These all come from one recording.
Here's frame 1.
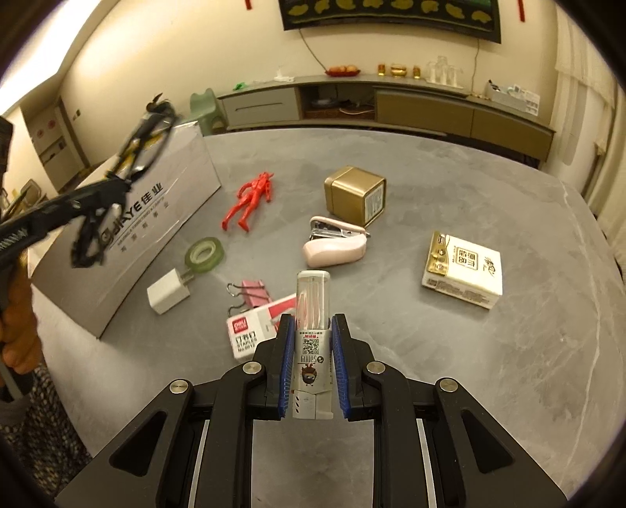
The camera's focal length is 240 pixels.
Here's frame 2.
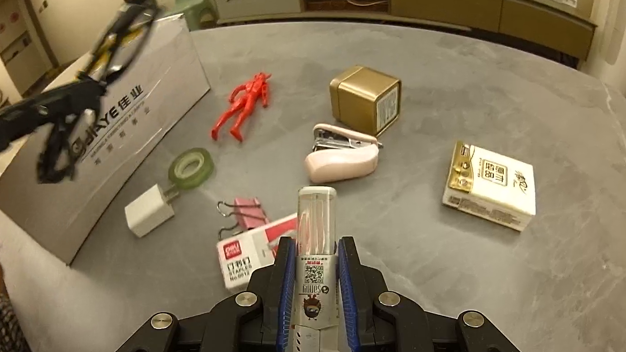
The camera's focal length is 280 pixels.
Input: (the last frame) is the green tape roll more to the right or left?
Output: left
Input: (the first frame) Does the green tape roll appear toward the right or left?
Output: left
